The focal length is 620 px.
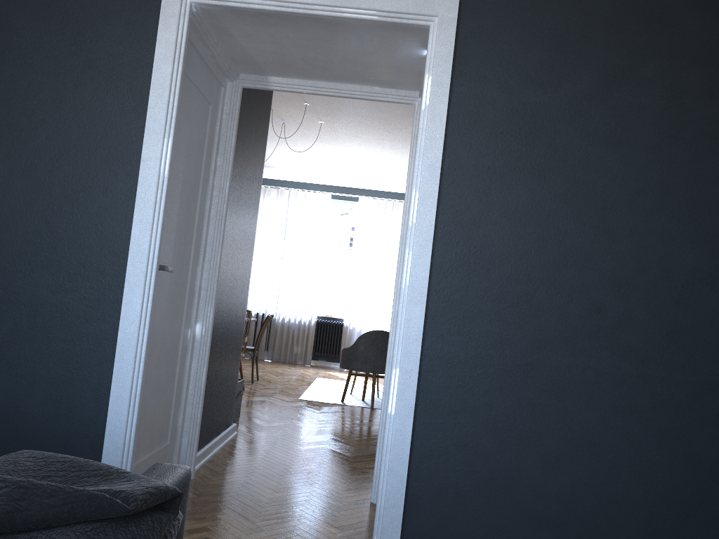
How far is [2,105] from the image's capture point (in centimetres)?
251

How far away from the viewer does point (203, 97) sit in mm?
3124

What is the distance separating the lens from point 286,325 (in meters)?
9.90

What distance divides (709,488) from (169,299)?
7.89 ft

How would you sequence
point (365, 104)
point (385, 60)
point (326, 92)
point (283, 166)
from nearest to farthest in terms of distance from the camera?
point (385, 60), point (326, 92), point (365, 104), point (283, 166)

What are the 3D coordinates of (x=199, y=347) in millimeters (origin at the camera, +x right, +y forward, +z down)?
(-864, 3353, 368)

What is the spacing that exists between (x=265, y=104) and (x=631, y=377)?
3.09 m

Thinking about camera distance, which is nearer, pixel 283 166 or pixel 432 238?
pixel 432 238

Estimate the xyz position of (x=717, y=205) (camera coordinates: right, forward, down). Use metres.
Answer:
(1.38, 2.40, -0.28)

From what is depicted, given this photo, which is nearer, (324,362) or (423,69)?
(423,69)

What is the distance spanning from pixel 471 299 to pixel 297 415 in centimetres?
346

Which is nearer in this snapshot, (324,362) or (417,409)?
(417,409)

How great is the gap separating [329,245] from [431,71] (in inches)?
314

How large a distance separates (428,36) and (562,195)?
919 millimetres

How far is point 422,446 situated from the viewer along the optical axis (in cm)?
240

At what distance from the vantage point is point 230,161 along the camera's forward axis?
11.3 ft

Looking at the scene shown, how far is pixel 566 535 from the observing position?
2.36 m

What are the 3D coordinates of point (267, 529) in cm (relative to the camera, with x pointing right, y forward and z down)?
(-41, 277, 111)

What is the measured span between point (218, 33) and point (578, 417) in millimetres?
2320

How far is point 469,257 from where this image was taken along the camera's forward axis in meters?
2.42

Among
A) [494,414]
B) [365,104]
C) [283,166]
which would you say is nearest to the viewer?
[494,414]

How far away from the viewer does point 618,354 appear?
239 centimetres

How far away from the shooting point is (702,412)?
2369 mm
